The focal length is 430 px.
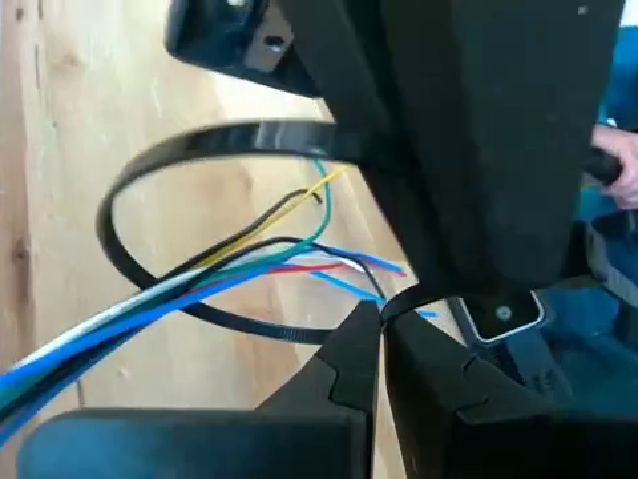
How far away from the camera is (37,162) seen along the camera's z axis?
15.2 centimetres

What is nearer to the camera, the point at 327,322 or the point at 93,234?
the point at 93,234

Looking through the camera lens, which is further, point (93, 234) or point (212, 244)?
point (212, 244)

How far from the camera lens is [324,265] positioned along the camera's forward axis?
23.2 cm

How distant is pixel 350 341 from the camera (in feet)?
0.259

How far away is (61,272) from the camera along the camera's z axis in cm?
14.0

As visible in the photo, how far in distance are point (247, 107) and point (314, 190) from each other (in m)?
0.062

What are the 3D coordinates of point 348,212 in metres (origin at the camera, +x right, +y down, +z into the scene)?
(0.019, -0.017, 0.268)

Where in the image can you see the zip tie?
[181, 149]

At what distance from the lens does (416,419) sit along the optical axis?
0.241 feet

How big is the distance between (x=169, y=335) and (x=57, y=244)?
0.050 metres

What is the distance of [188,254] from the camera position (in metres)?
0.176

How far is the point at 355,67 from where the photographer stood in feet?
0.175

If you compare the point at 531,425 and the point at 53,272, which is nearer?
the point at 531,425

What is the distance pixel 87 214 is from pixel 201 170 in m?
0.060

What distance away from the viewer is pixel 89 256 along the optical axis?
0.148 meters

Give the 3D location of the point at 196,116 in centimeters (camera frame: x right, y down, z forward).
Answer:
(-6.1, -6.1, 21.8)

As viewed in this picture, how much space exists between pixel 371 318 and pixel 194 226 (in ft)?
0.382
